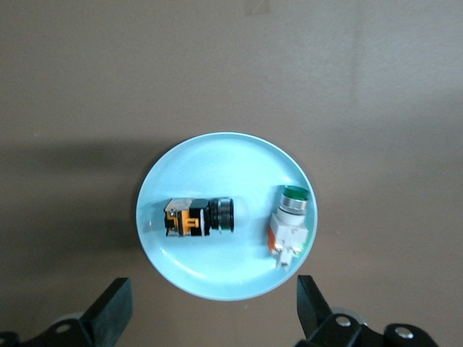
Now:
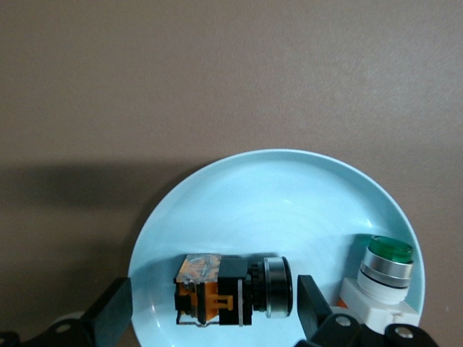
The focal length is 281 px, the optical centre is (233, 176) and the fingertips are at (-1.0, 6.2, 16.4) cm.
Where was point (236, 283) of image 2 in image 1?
[200, 211]
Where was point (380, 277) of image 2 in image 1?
[288, 209]
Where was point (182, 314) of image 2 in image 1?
[169, 230]
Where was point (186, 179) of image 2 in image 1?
[169, 151]
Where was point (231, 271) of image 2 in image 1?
[197, 205]
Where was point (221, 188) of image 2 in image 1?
[192, 156]
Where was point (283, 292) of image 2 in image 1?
[228, 217]
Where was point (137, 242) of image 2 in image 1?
[141, 190]
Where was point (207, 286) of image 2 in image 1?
[183, 213]
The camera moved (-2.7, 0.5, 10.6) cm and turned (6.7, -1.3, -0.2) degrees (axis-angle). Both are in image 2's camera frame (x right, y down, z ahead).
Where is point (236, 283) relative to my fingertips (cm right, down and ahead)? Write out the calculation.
In image 1: (200, 211)
Lens distortion: small
Without the rotation = (200, 211) rotated by (-6.7, 1.3, 0.2) degrees = (206, 245)
Disparity in y = 245 - 283 = -38 px
Pixels from centre = 245 - 176 = 69 px
Depth = (focal length * move down - pixels from centre * move ahead) / disparity = (281 * 0.5 - 69 * 10.6) / (-38) = (140.5 - 731.4) / (-38) = -590.9 / (-38) = 15.5 cm
Right of the camera = (x - centre x) * depth / focal length = (236 - 233) * 15.5 / 281 = 0.2 cm
Down from the camera = (y - centre y) * depth / focal length = (283 - 176) * 15.5 / 281 = 5.9 cm
From the fingertips = (right, down, depth) - fingertips = (0.2, 5.9, 15.5) - (-1.0, 6.2, 16.4) = (1.2, -0.3, -0.9) cm
Between the fingers? yes
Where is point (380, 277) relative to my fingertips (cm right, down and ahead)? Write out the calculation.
In image 1: (288, 209)
Lens distortion: small
Without the rotation = (288, 209) rotated by (-6.7, 1.3, 0.2) degrees = (296, 243)
Disparity in x = 296 - 380 = -84 px
Pixels from centre = 296 - 233 = 63 px
Depth = (focal length * move right - pixels from centre * move ahead) / disparity = (281 * (-2.7) - 63 * 10.6) / (-84) = (-758.7 - 667.8) / (-84) = -1426.5 / (-84) = 17.0 cm
Right of the camera = (x - centre x) * depth / focal length = (380 - 233) * 17.0 / 281 = 8.9 cm
Down from the camera = (y - centre y) * depth / focal length = (277 - 176) * 17.0 / 281 = 6.1 cm
From the fingertips = (right, down, depth) - fingertips = (8.9, 6.1, 17.0) - (-1.0, 6.2, 16.4) = (9.9, -0.1, 0.6) cm
Between the fingers? no
